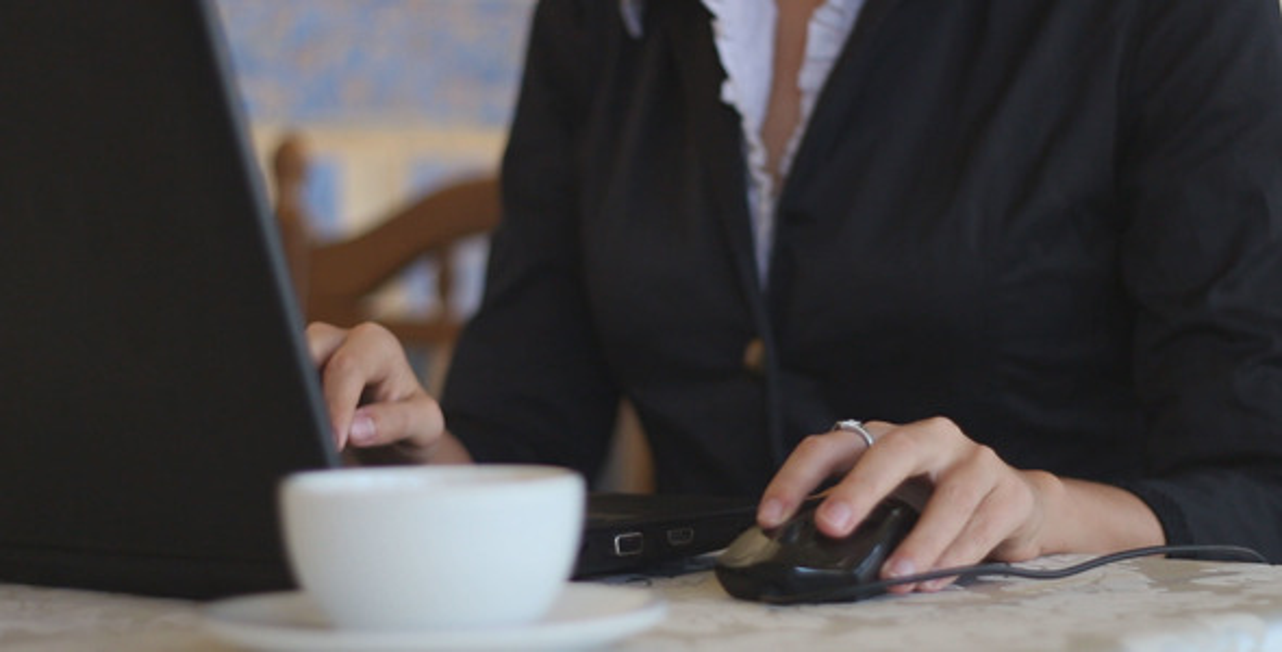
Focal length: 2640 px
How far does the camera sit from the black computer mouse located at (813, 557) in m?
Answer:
About 1.026 meters
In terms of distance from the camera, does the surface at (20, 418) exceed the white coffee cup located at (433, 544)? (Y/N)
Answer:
Y
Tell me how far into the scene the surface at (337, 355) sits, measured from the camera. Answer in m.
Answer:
About 1.307 meters
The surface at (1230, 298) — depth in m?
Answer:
About 1.456 meters
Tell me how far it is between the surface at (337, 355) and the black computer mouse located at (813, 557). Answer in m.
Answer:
About 0.363 meters
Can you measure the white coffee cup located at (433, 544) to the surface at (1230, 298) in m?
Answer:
About 0.748 meters
